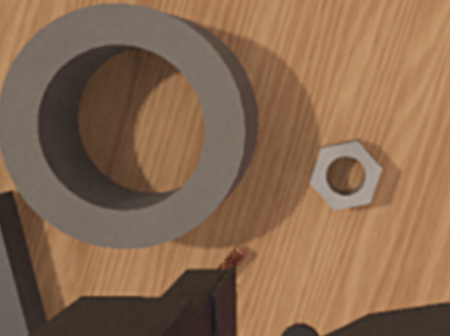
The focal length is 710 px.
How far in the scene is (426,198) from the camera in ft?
1.188

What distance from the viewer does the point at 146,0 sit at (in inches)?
14.71

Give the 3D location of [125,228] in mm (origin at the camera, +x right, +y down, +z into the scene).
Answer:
(-45, 28, 342)

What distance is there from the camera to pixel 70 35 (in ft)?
1.093

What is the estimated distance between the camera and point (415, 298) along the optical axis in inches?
14.58

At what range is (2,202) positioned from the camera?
38.8 centimetres

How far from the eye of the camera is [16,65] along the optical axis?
33.9cm

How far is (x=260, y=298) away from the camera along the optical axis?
0.385 meters

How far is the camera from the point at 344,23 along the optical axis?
0.357 meters

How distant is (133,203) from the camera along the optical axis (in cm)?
35.7
